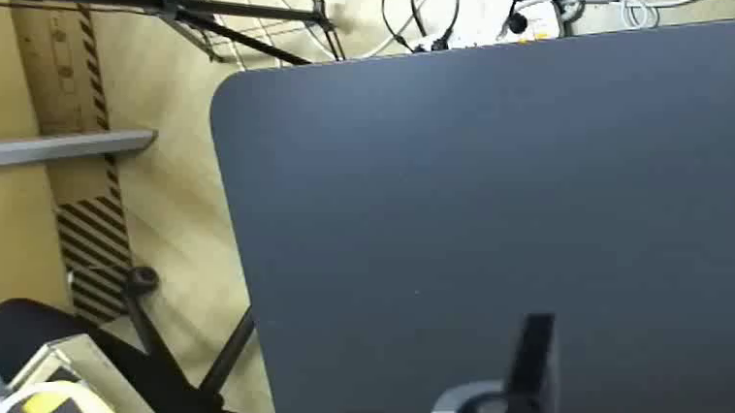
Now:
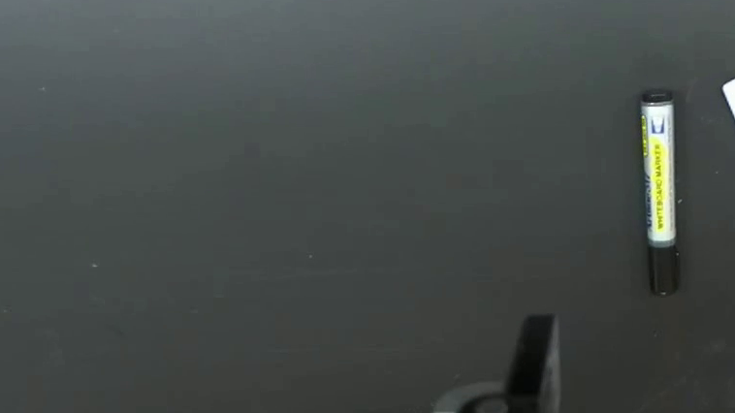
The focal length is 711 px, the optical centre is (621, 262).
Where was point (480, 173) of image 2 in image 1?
[666, 246]
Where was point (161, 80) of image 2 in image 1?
[474, 177]
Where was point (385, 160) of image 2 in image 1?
[604, 234]
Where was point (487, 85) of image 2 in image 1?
[676, 187]
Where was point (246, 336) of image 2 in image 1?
[499, 348]
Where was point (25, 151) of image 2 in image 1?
[388, 217]
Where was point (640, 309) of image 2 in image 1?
out of view
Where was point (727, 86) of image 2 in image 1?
out of view
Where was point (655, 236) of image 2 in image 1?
out of view
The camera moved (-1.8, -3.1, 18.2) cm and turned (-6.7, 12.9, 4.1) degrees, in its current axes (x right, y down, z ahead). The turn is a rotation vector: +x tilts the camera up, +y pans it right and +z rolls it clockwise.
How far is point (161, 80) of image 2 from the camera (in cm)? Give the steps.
Match in image 1: (474, 177)
Lens distortion: small
Without the rotation = (474, 177) rotated by (6.7, -12.9, -4.1) degrees = (281, 99)
Shift in x = 281 - 161 = 120 px
Pixels from centre = 281 - 621 = -340 px
Depth = (focal length * move right - pixels from centre * move ahead) / shift = (711 * (-1.8) - (-340) * 18.2) / 120 = (-1279.8 - (-6188)) / 120 = 4908.2 / 120 = 40.9 cm
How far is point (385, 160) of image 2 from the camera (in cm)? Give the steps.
Match in image 1: (604, 234)
Lens distortion: small
Without the rotation = (604, 234) rotated by (6.7, -12.9, -4.1) degrees = (434, 155)
Shift in x = 434 - 385 = 49 px
Pixels from centre = 434 - 621 = -187 px
Depth = (focal length * move right - pixels from centre * move ahead) / shift = (711 * (-1.8) - (-187) * 18.2) / 49 = (-1279.8 - (-3403.4)) / 49 = 2123.6 / 49 = 43.3 cm
